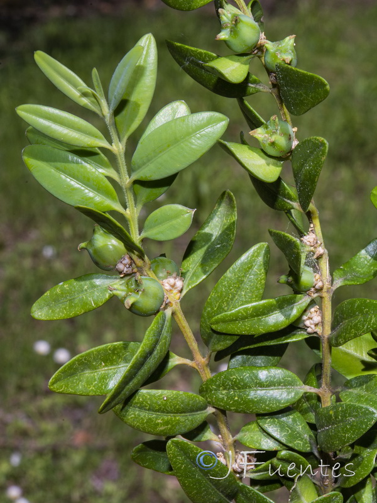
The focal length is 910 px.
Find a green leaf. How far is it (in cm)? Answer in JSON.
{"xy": [102, 370], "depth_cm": 16.9}
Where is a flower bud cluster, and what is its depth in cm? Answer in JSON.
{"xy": [313, 320], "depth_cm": 17.3}
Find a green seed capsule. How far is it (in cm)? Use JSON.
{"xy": [141, 295], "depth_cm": 16.2}
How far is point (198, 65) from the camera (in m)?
0.168
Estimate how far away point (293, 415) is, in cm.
17.4
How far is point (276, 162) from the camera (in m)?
0.166
